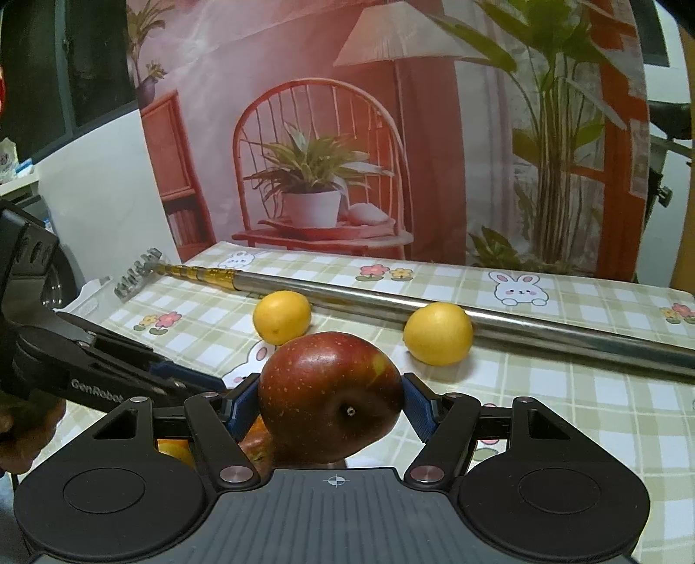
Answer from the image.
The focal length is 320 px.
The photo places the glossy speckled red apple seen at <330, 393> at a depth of 113 mm.
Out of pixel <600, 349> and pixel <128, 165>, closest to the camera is pixel <600, 349>.
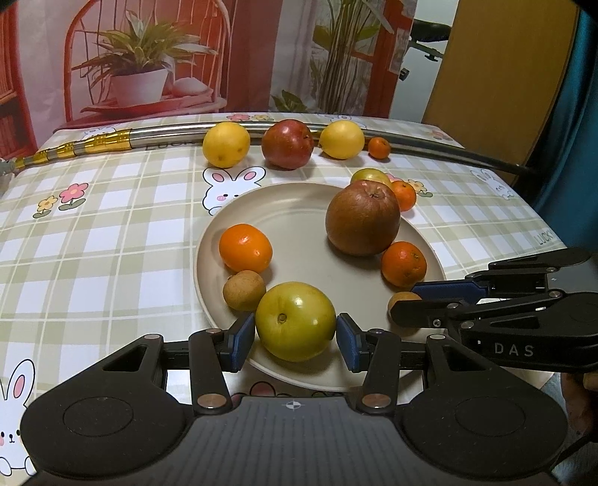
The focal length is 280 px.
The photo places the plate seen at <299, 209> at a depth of 253 mm.
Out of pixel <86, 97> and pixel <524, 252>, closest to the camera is pixel <524, 252>.
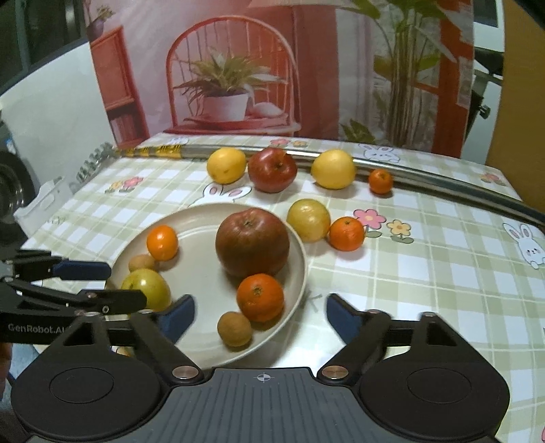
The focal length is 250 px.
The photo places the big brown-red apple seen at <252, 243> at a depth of 205 mm.
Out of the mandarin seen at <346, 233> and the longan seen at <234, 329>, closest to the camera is the longan.
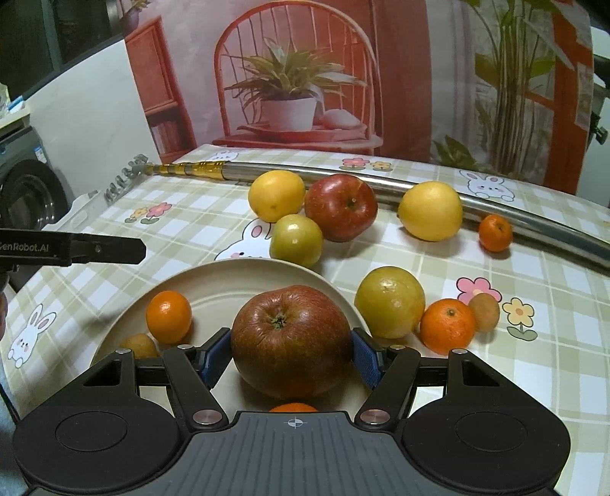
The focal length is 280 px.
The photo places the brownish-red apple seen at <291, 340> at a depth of 115 mm.
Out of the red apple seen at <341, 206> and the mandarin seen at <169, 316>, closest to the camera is the mandarin.
